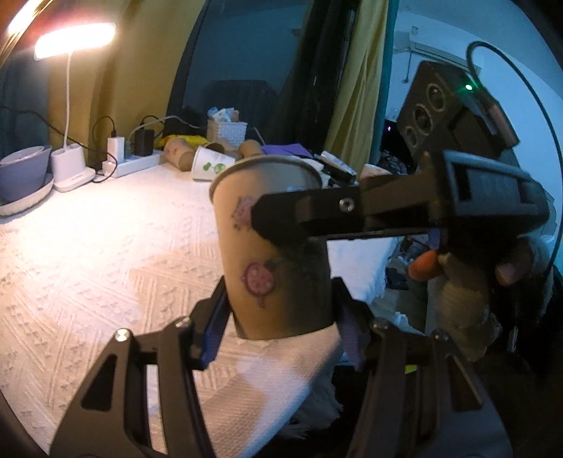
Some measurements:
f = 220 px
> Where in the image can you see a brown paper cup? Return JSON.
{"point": [271, 246]}
